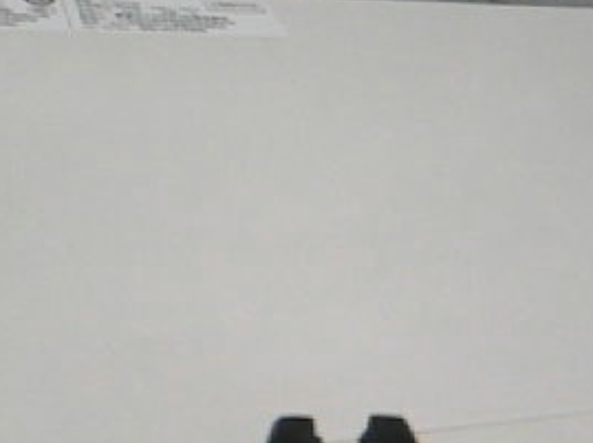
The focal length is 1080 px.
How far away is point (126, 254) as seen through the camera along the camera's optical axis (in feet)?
0.711

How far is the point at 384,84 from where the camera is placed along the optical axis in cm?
30.6

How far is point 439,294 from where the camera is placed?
22.3 centimetres

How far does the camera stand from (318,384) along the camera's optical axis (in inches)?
7.60

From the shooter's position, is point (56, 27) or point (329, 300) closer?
point (329, 300)

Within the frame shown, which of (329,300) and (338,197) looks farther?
(338,197)

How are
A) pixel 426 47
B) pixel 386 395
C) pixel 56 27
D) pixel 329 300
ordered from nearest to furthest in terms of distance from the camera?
pixel 386 395
pixel 329 300
pixel 56 27
pixel 426 47

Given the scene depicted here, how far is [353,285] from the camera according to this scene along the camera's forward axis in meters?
0.221

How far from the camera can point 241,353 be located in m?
0.197

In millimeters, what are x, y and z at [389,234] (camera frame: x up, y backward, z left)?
(-3, -239, -20)

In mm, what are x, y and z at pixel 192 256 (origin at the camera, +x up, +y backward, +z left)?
(-7, -220, 21)

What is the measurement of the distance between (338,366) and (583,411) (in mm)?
46

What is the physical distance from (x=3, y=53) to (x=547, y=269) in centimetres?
14.8

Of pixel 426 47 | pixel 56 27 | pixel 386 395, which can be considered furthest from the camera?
pixel 426 47

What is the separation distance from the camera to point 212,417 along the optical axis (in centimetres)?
18.2

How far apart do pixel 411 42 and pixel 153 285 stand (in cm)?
15.6

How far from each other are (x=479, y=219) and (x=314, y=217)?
40 millimetres

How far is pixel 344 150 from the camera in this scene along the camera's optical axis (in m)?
0.269

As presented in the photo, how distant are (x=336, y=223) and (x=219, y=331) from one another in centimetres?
4.9

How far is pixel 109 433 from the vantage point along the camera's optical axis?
0.175 m

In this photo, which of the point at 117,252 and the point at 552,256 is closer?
the point at 117,252

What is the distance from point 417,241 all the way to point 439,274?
0.043 feet

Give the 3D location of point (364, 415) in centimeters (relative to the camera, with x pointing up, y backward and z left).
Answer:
(-3.3, -18.8, -1.2)
